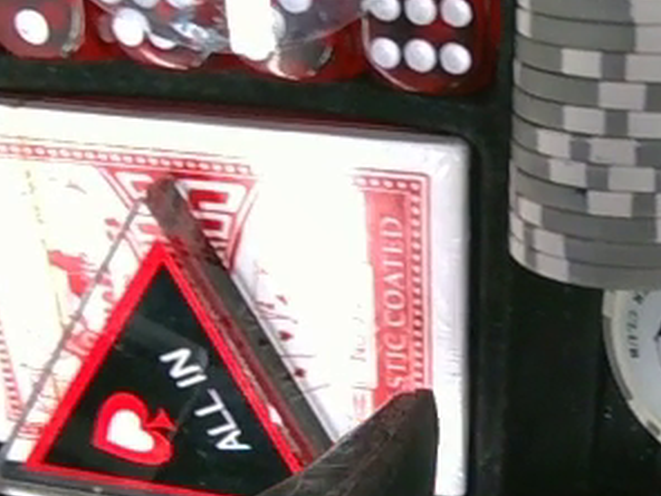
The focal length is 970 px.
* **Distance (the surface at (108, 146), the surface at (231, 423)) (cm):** 5
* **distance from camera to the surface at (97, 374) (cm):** 17
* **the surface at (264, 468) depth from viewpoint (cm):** 17
